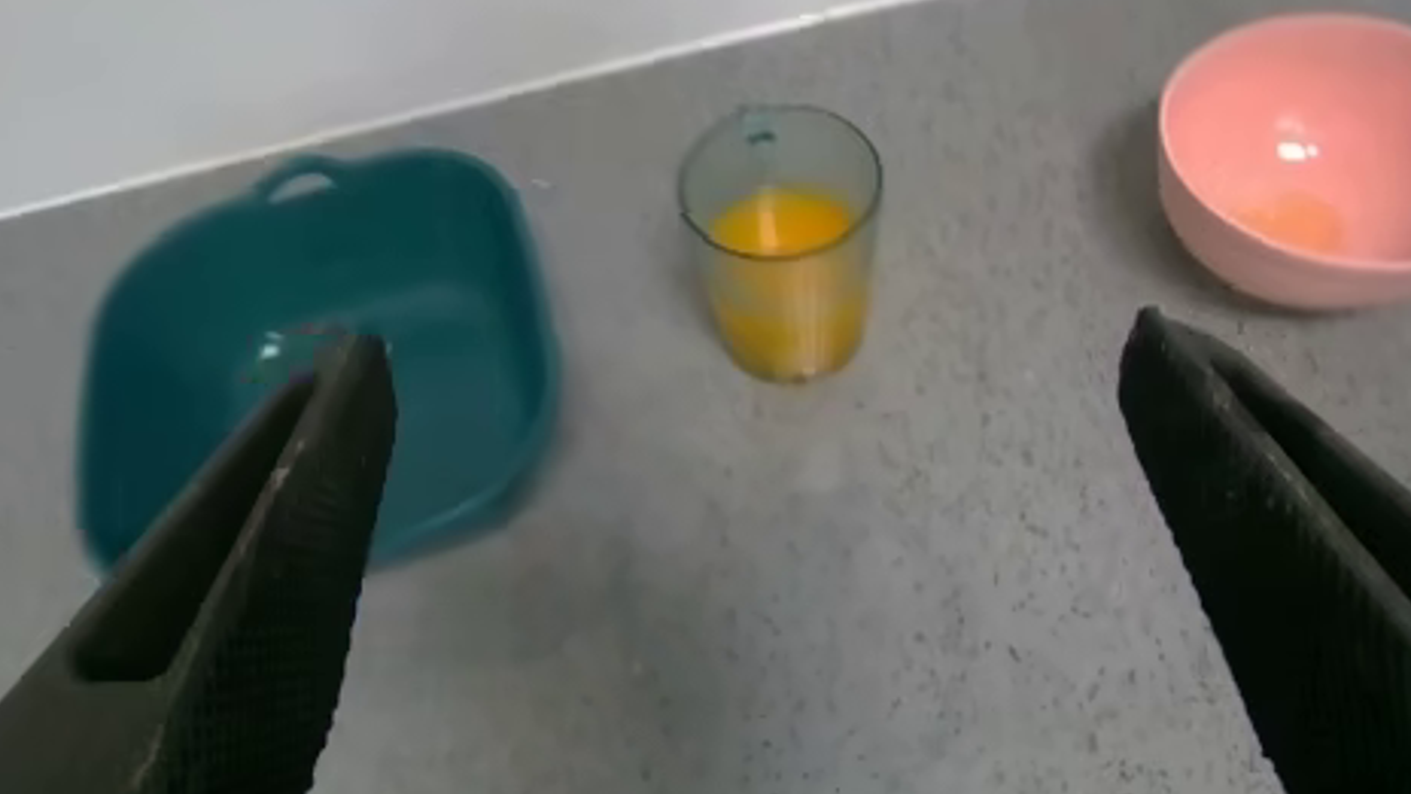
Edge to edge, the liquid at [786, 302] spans 0.068 meters.
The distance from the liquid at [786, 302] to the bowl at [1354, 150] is 0.292 meters.
